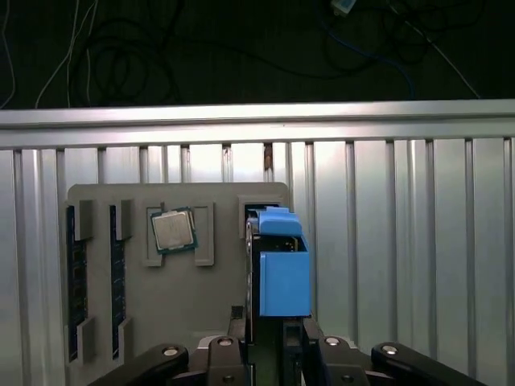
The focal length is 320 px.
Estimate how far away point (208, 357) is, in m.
0.101
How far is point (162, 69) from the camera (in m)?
1.112
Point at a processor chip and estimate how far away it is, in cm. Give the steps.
Pixel: (172, 225)
Edges: (154, 234), (194, 227)
Size in pixels = √((194 - 154)² + (234 - 227)²) = 41 px
Actual size ≈ 3.6 cm
Depth = focal length · actual size / size in pixels = 320 · 3.6 / 41 = 28.1 cm
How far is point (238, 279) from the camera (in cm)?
29.7
